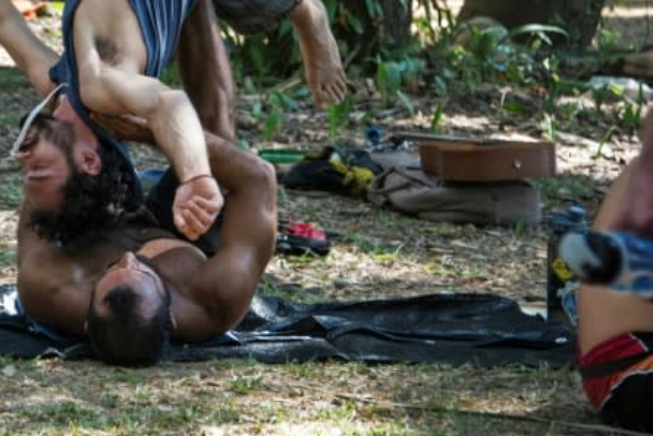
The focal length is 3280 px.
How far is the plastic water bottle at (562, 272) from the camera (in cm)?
768.6
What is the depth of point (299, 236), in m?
9.33
